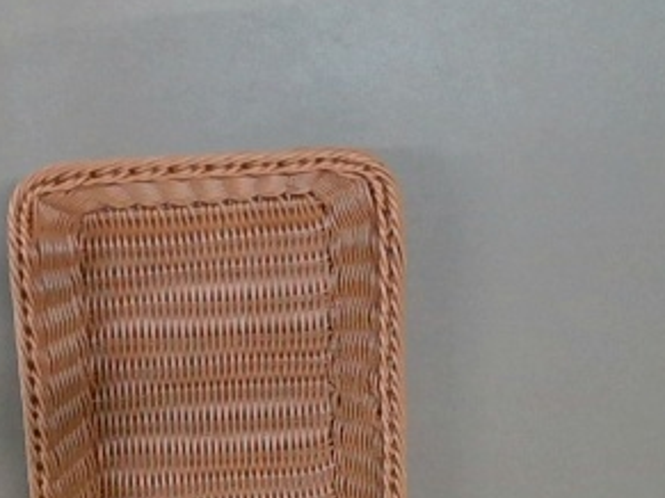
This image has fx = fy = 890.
I want to know how far the spot at pixel (209, 243) is from the camera. In meters, please. Round it. 0.60
distance from camera to the spot at pixel (343, 161) (meters)? Round it. 0.56
depth from camera for the spot at pixel (602, 115)
In meters, please. Round it. 0.63
Q: distance between the spot at pixel (225, 442) and the spot at pixel (193, 81) (meters)? Round it. 0.25
Give me the depth of the spot at pixel (193, 81). In meters, please. Round it. 0.59
depth of the spot at pixel (225, 442)
In meters, please. Round it. 0.63
